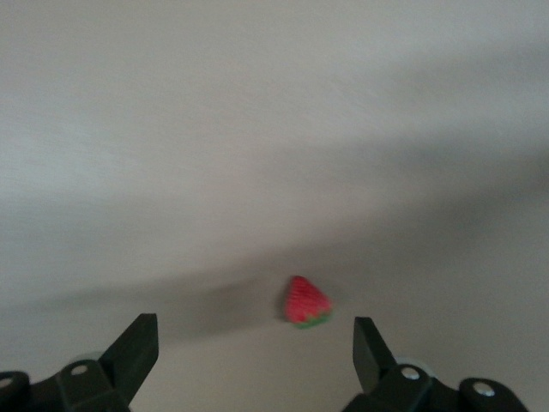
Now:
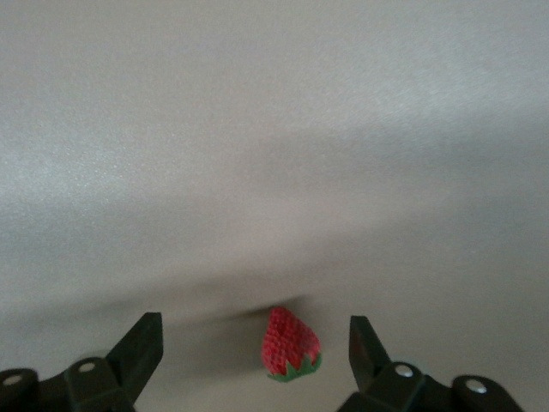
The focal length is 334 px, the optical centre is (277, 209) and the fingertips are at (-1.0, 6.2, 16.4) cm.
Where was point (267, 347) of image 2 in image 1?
[289, 303]
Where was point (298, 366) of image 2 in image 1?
[314, 317]
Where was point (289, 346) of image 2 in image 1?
[308, 303]
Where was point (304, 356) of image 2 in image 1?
[320, 310]
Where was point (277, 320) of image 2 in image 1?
[298, 284]
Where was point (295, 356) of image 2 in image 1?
[313, 310]
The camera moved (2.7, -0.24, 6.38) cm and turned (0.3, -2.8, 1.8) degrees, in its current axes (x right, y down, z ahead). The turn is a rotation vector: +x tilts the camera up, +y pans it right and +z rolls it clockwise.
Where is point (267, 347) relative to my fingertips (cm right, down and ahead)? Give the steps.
In image 1: (289, 303)
Lens distortion: small
With the camera's turn undone = (289, 303) rotated by (-0.3, 2.8, -1.8) degrees = (308, 305)
Disparity in y = 305 - 347 = -42 px
Pixels from centre = 305 - 209 = 96 px
Depth = (focal length · move down - pixels from centre · move ahead) / disparity = (334 · (-0.24) - 96 · 6.38) / (-42) = (-80.16 - 612.48) / (-42) = -692.64 / (-42) = 16.5 cm
Right of the camera = (x - centre x) · depth / focal length = (267 - 277) · 16.5 / 334 = -0.5 cm
Down from the camera = (y - centre y) · depth / focal length = (347 - 209) · 16.5 / 334 = 6.8 cm
Offset = (right, down, depth) - fingertips = (-0.5, 6.8, 16.5) - (-1.0, 6.2, 16.4) = (0.5, 0.6, 0.1) cm
Would closing now pinch that exact spot? yes
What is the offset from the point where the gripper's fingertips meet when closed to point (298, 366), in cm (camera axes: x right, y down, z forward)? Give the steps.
In image 1: (314, 317)
Lens distortion: small
With the camera's turn undone = (314, 317) rotated by (-0.3, 2.8, -1.8) degrees = (334, 318)
Disparity in y = 318 - 366 = -48 px
Pixels from centre = 318 - 209 = 109 px
Depth = (focal length · move down - pixels from centre · move ahead) / disparity = (334 · (-0.24) - 109 · 6.38) / (-48) = (-80.16 - 695.42) / (-48) = -775.58 / (-48) = 16.2 cm
Right of the camera = (x - centre x) · depth / focal length = (298 - 277) · 16.2 / 334 = 1.0 cm
Down from the camera = (y - centre y) · depth / focal length = (366 - 209) · 16.2 / 334 = 7.6 cm
Offset = (right, down, depth) - fingertips = (1.0, 7.6, 16.2) - (-1.0, 6.2, 16.4) = (2.0, 1.4, -0.2) cm
Would closing now pinch that exact spot? maybe
